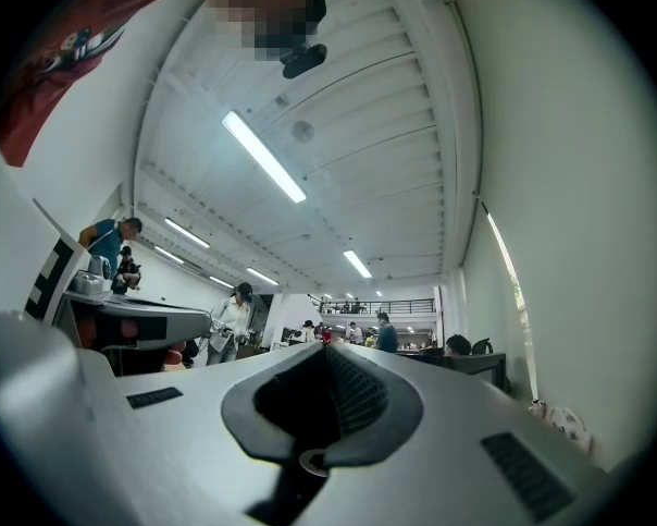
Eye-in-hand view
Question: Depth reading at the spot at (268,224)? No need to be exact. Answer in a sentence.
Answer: The spot at (268,224) appears at a camera distance of 3.4 m.

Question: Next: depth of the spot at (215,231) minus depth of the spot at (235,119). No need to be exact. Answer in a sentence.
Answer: The front-to-back separation from the spot at (235,119) back to the spot at (215,231) is 2.7 m.

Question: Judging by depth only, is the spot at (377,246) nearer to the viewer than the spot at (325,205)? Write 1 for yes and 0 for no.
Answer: 0

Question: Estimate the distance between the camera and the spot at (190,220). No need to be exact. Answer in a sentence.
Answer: Seen from the camera, the spot at (190,220) lies at a depth of 3.6 m.

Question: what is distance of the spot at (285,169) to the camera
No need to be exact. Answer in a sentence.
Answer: Seen from the camera, the spot at (285,169) lies at a depth of 1.7 m.

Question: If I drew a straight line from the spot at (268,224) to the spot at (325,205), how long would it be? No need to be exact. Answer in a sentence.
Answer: From the spot at (268,224) to the spot at (325,205) it is 1.5 m.

